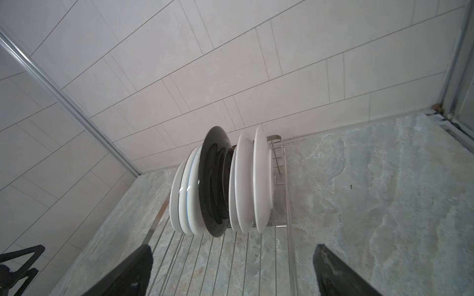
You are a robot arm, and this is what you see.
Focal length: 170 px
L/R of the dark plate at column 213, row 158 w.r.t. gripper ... left
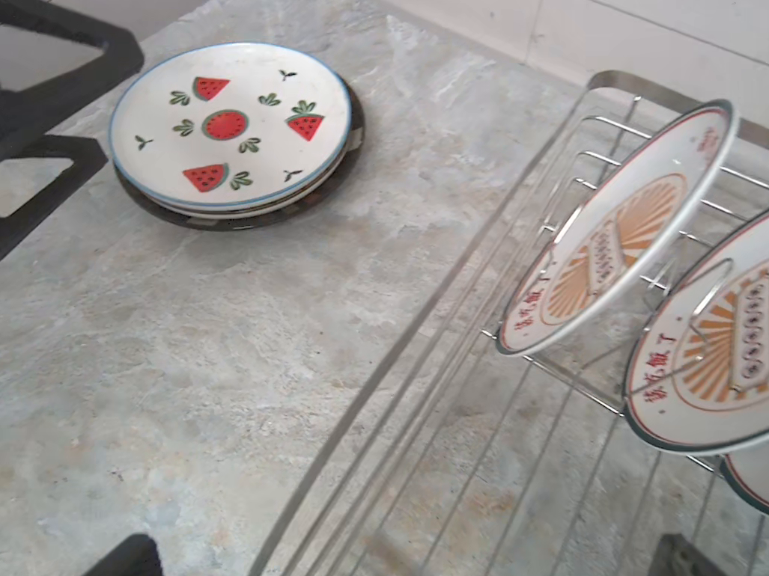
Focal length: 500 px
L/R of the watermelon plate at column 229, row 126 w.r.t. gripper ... left
